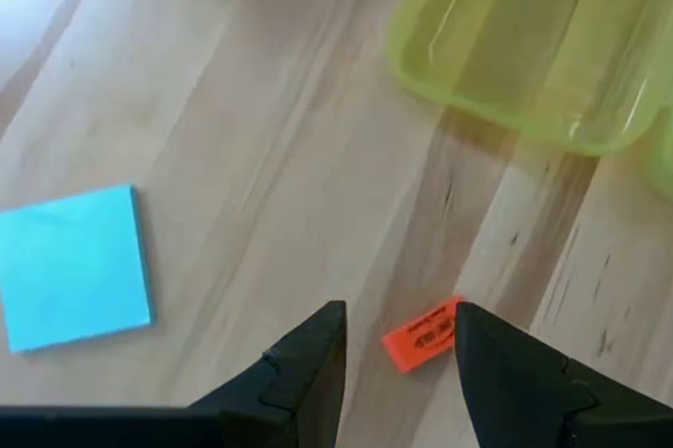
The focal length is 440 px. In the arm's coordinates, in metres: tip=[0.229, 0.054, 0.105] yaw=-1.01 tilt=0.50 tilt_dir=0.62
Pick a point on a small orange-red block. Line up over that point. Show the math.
Small orange-red block: pixel (421, 333)
Where the gripper would land: (397, 318)
Gap right in the picture ≈ 0.012 m
Gap up in the picture ≈ -0.007 m
Picture right, in the arm's axes = (cos(yaw), sin(yaw)) = (cos(-1.01), sin(-1.01)) = (0.532, -0.847)
Picture up, in the arm's axes = (-sin(yaw), cos(yaw)) = (0.847, 0.532)
Move = gap right * picture right + gap up * picture up = 0.012 * (0.532, -0.847) + (-0.007) * (0.847, 0.532) = (0.000, -0.014) m
New position = tip + move = (0.229, 0.054) + (0.000, -0.014) = (0.229, 0.040) m
Length of the move = sqrt(0.000^2 + (-0.014)^2) = 0.014 m
Lined up before moving (within 0.02 m)? 0.014 < 0.02, so yes
